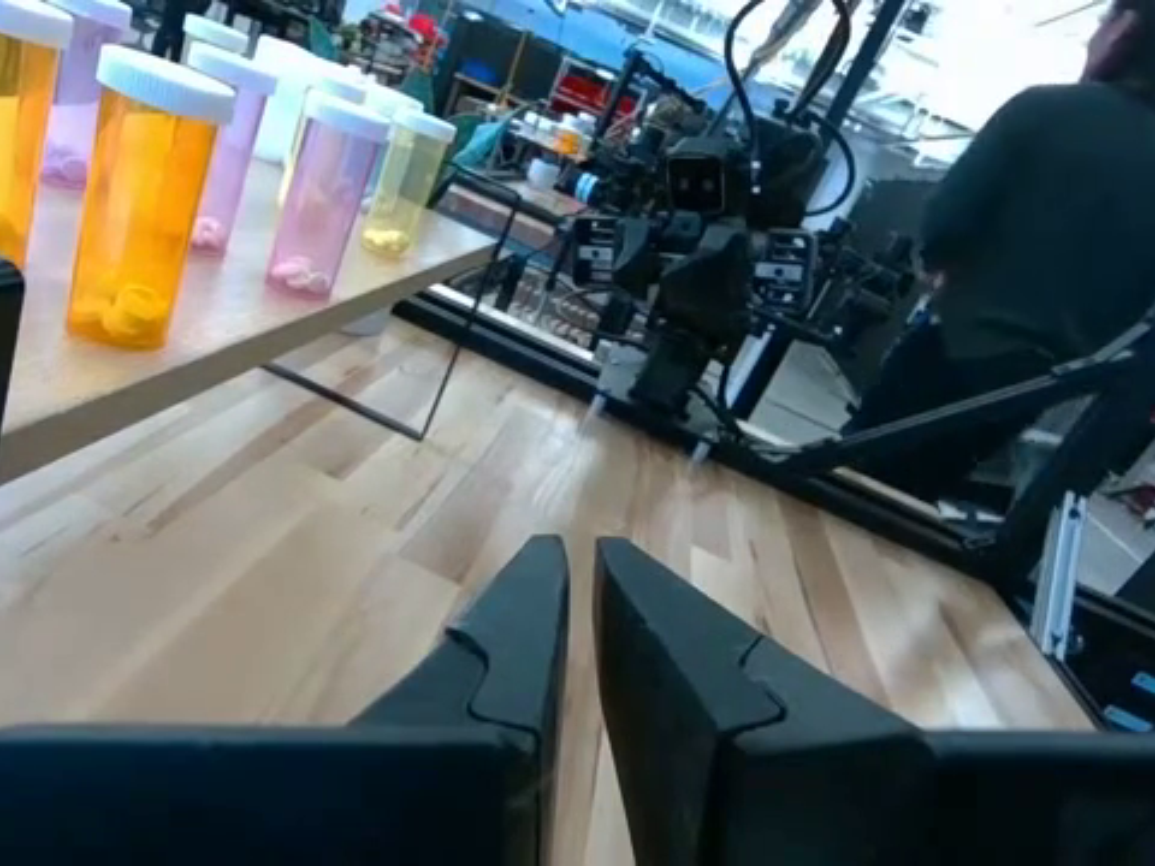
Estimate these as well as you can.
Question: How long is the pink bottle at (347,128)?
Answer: Approximately 6.1 cm.

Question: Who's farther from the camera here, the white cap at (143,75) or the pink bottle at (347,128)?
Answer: The pink bottle is further away.

